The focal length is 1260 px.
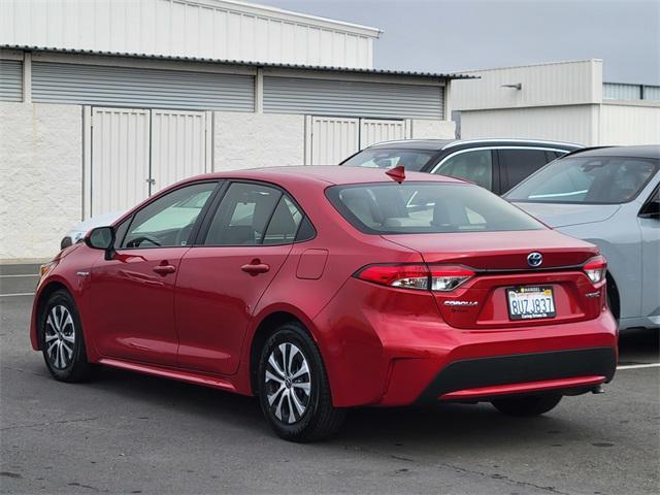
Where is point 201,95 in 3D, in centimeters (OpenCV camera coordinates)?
(-263, -311, 2584)

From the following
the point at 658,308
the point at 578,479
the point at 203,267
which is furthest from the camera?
the point at 658,308

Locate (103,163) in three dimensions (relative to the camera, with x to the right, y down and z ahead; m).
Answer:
(-4.29, -1.59, 23.95)

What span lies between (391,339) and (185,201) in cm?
241

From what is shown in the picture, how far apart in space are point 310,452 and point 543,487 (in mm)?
1353

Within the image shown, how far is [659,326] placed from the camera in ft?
33.6

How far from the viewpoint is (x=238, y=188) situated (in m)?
8.05

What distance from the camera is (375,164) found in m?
14.8

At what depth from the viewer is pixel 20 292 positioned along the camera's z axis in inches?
618

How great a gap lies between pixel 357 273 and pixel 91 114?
17.9m

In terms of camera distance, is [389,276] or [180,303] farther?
[180,303]

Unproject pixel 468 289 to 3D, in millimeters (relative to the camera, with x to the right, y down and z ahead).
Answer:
(733, 221, 6676)

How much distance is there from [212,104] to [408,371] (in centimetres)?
1996

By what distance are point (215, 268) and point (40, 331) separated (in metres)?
2.23

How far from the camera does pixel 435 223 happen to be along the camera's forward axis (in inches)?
287

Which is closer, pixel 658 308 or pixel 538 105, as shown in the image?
pixel 658 308

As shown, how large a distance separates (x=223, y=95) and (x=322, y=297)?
1964cm

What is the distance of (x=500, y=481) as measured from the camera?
20.6ft

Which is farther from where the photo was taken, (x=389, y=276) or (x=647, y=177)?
(x=647, y=177)

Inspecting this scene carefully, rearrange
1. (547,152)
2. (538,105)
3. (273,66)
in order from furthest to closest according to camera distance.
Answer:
(538,105) → (273,66) → (547,152)

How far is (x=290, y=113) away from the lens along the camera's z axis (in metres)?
26.9

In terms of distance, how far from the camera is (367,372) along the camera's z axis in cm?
664

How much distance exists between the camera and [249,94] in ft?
87.0
